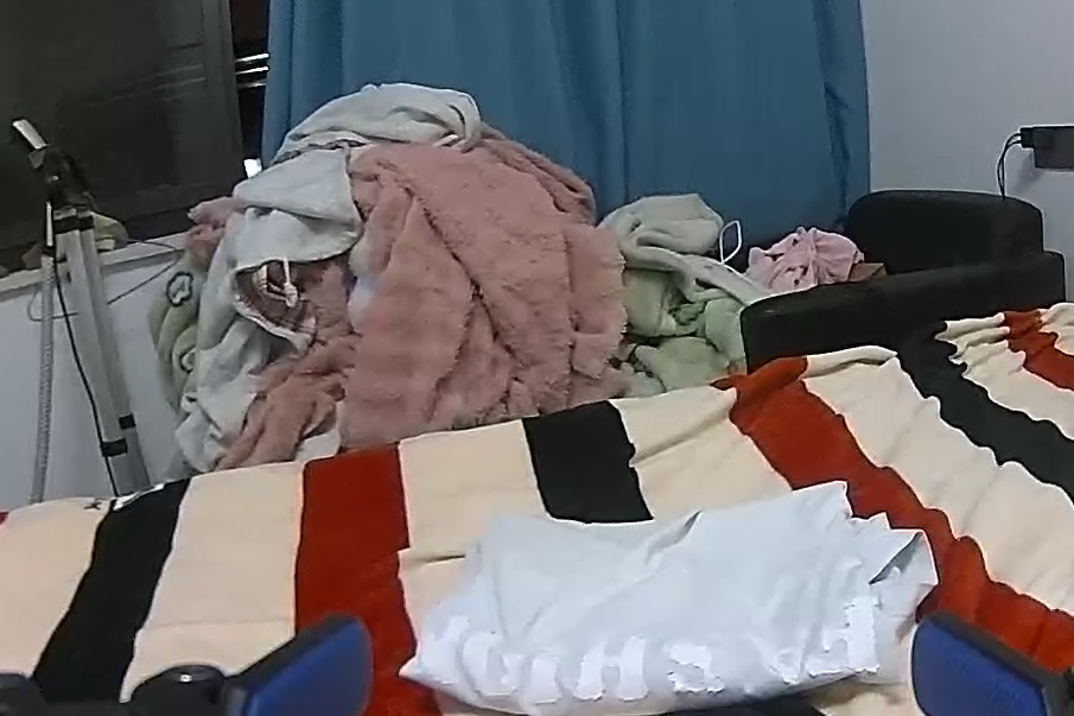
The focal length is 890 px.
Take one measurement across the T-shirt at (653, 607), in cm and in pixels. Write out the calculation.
Actual size ≈ 30.4 cm
Edges: (416, 632), (935, 579)
Size in the image = √((935 - 416)² + (632 - 579)²) = 522 px
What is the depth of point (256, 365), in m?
1.329
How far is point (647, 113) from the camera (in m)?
1.904
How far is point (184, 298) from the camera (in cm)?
144.6
